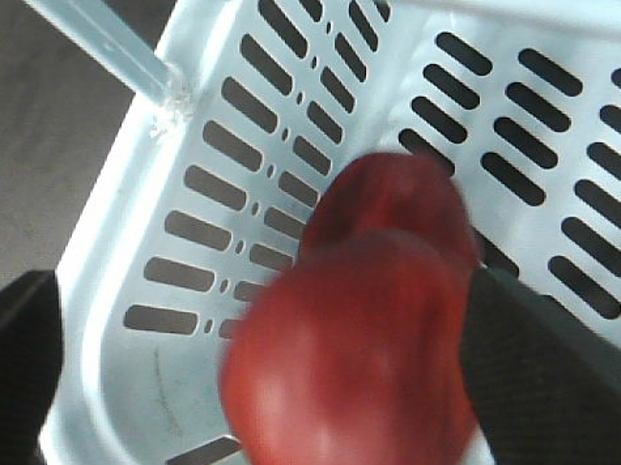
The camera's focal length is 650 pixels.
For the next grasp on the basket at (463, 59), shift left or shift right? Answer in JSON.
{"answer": "right"}
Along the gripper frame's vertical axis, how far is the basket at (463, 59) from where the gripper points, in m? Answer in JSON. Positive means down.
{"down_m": -0.002}
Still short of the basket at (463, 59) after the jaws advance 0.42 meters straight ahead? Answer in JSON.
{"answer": false}
